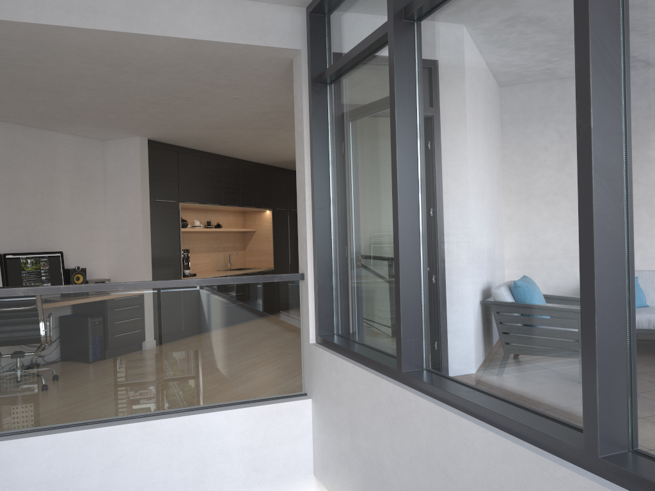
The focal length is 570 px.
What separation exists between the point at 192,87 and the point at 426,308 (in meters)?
3.18

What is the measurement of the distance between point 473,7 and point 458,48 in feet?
0.58

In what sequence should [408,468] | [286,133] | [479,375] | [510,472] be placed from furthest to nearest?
[286,133] → [408,468] → [479,375] → [510,472]

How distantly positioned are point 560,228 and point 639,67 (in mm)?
582

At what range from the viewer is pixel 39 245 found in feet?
21.3

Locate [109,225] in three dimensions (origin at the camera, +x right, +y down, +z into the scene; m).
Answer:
(-2.84, -0.26, 7.39)

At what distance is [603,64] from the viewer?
1735 millimetres

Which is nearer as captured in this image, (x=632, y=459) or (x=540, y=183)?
(x=632, y=459)

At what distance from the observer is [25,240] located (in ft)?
20.7

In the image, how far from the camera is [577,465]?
1.81 metres

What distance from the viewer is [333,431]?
3.69 meters

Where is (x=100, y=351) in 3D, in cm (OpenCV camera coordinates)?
(-147, 69, 366)

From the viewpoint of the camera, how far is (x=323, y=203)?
404cm

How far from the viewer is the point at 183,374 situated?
3.85 metres

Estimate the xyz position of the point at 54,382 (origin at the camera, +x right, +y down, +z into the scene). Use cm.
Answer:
(-171, 86, 356)

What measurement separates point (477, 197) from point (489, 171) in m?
0.14

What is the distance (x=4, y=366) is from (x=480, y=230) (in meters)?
2.93

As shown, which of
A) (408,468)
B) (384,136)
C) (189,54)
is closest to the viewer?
(408,468)

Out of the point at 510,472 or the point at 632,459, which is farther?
the point at 510,472

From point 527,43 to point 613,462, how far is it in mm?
1487

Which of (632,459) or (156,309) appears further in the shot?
(156,309)

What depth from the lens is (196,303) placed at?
3878 millimetres

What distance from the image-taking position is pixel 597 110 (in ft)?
5.66
